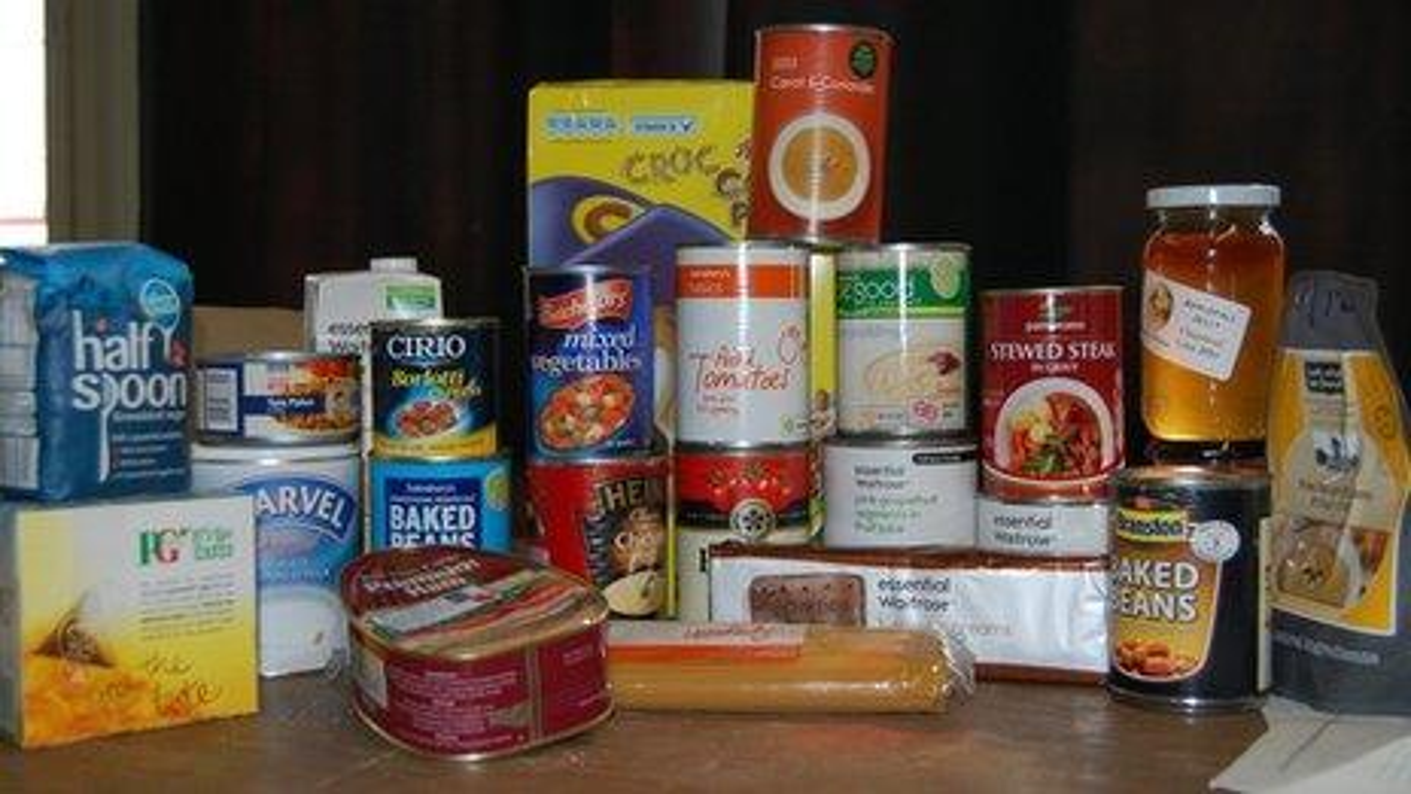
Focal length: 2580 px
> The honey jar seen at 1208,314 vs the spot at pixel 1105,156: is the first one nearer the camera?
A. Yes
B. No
A
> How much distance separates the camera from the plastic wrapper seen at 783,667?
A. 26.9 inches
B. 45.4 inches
B
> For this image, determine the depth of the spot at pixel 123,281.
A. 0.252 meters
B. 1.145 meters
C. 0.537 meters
B
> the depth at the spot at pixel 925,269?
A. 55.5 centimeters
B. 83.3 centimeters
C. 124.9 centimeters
C
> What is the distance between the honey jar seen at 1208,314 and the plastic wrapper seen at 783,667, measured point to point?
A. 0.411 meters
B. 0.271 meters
B
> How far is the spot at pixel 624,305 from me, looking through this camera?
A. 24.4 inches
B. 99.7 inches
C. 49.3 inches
C
